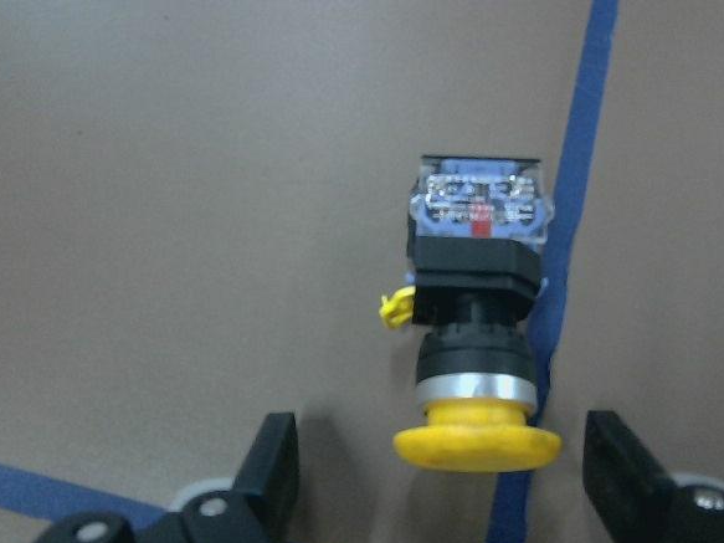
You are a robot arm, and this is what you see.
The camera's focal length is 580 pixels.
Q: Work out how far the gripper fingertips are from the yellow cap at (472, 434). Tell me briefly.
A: About 3.4 centimeters.
